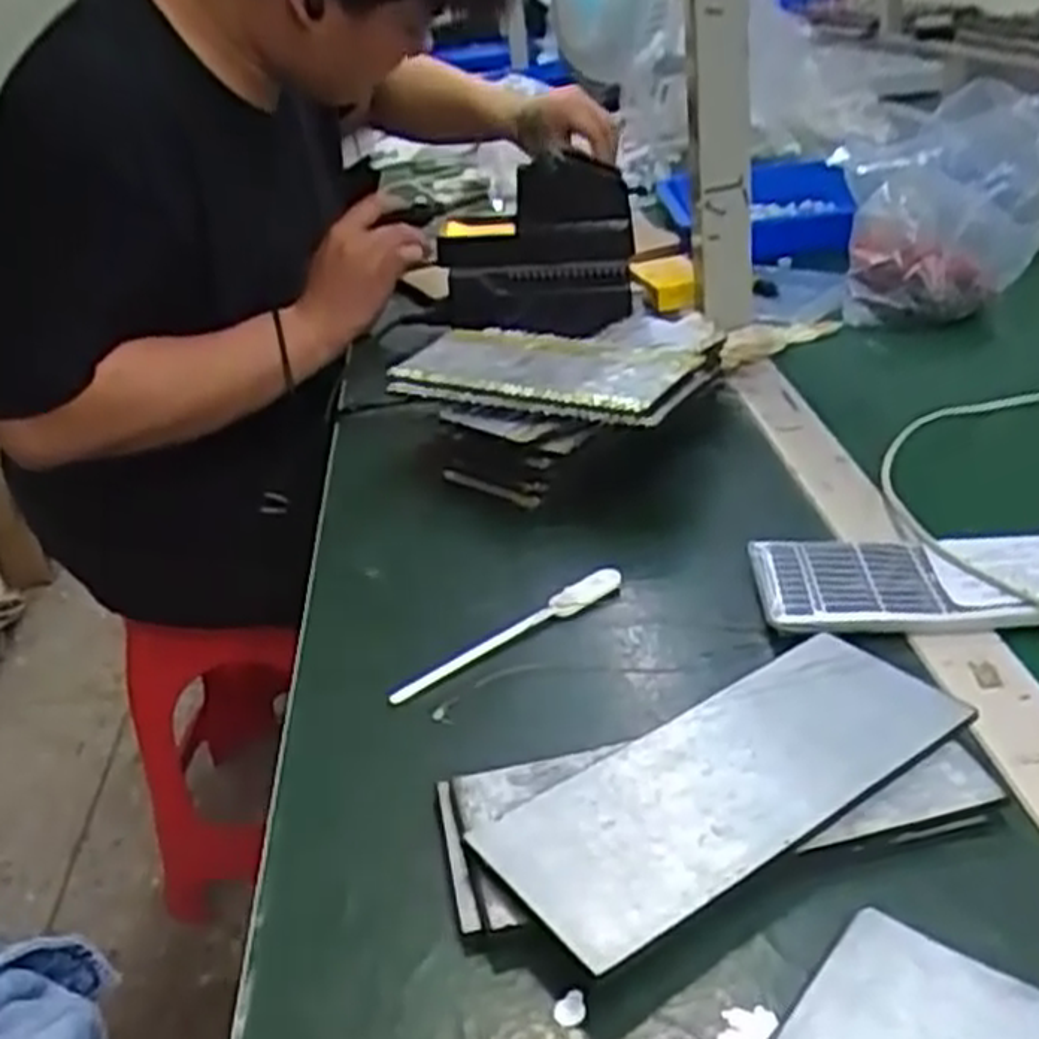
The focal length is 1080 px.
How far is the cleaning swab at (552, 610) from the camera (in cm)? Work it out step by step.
Edge pixels: (388, 702), (621, 574)
True size ≈ 13.7 cm
Size in pixels = √((621 − 388)² + (702 − 574)²) = 266 px
Distance = focal length × true size ÷ size in pixels = 1080 × 13.7 ÷ 266 = 55.6 cm
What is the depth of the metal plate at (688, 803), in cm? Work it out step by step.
Edge pixels: (526, 910), (891, 664)
True size ≈ 17.4 cm
Size in pixels = √((891 − 526)² + (910 − 664)²) = 440 px
Distance = focal length × true size ÷ size in pixels = 1080 × 17.4 ÷ 440 = 42.7 cm
